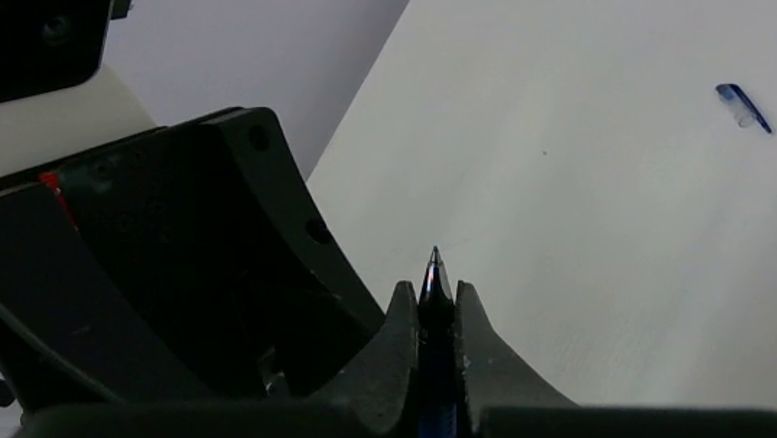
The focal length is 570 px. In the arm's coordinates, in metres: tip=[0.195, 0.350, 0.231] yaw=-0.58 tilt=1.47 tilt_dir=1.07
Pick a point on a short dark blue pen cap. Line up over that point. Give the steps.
Short dark blue pen cap: at (744, 109)
Spot straight below the gripper: (709, 436)
Error right in the picture ≈ 0.071 m
Error up in the picture ≈ 0.187 m
Picture right, in the arm's axes = (cos(yaw), sin(yaw)) = (cos(-0.58), sin(-0.58)) = (0.836, -0.548)
Picture up, in the arm's axes = (-sin(yaw), cos(yaw)) = (0.548, 0.836)
Move = error right × picture right + error up × picture up = 0.071 × (0.836, -0.548) + 0.187 × (0.548, 0.836) = (0.162, 0.117) m
Goal = tip + move = (0.195, 0.350) + (0.162, 0.117) = (0.357, 0.467) m
Length of the move = √(0.162² + 0.117²) = 0.200 m
Lined up before the move (within 0.02 m)? 0.200 ≥ 0.02, so no
